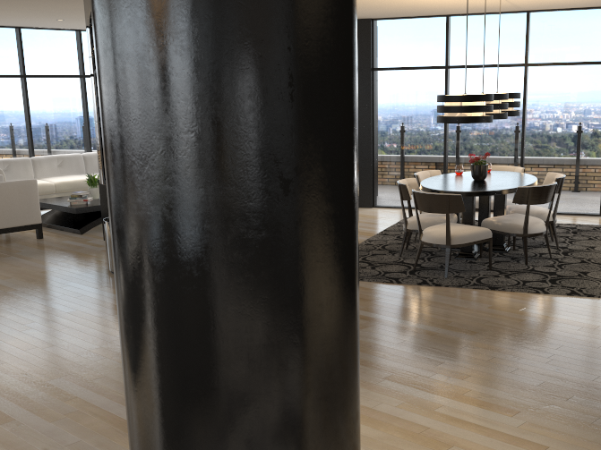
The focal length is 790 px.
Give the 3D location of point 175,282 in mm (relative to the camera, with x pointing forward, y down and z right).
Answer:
(2649, 193, -418)

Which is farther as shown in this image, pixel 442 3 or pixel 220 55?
pixel 442 3

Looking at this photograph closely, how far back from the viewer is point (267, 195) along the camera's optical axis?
2588 mm

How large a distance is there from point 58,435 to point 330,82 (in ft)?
8.44

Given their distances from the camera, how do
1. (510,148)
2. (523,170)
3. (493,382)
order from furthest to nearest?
1. (510,148)
2. (523,170)
3. (493,382)

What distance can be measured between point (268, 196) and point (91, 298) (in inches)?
189

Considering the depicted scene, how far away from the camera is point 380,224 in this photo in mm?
10571

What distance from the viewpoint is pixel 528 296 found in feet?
21.9

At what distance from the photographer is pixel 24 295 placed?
7163 mm

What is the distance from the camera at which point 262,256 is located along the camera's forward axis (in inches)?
103

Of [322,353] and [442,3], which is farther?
[442,3]

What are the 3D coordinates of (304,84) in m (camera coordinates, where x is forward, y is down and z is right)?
(2.57, -0.45, 0.01)

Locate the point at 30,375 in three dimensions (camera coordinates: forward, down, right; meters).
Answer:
(5.07, 0.97, -1.73)

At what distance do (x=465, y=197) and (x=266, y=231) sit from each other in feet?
18.9

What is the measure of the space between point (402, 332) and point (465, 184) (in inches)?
114

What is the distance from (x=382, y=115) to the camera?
1187 centimetres

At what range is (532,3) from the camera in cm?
986

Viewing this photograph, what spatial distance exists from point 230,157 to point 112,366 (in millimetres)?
3049

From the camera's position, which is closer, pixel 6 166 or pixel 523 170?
pixel 523 170

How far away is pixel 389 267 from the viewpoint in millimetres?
7830

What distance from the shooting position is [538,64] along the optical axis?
1081 cm

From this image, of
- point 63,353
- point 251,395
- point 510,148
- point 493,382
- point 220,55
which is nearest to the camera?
point 220,55

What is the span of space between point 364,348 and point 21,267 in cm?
447
